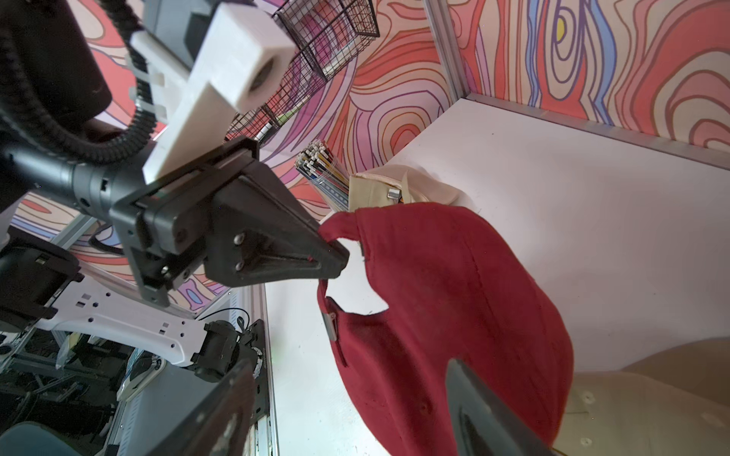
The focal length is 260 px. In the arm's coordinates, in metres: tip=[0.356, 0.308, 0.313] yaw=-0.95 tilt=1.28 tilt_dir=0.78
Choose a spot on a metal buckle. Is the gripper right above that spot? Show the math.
Metal buckle: at (330, 325)
Where the gripper would land: below the image
Gap right in the image ≈ -0.036 m
Gap up in the image ≈ 0.041 m
Image right, in the arm's axes = (cos(yaw), sin(yaw)) = (cos(-0.95), sin(-0.95)) = (0.582, -0.813)
Image up, in the arm's axes = (-sin(yaw), cos(yaw)) = (0.813, 0.582)
Move = gap right * image right + gap up * image up = -0.036 * (0.582, -0.813) + 0.041 * (0.813, 0.582) = (0.012, 0.053) m
Goal = tip + move = (0.356, 0.308) + (0.012, 0.053) = (0.368, 0.361) m
Length of the move = sqrt(0.012^2 + 0.053^2) = 0.054 m
Lined up (within 0.02 m)? 0.054 >= 0.02, so no
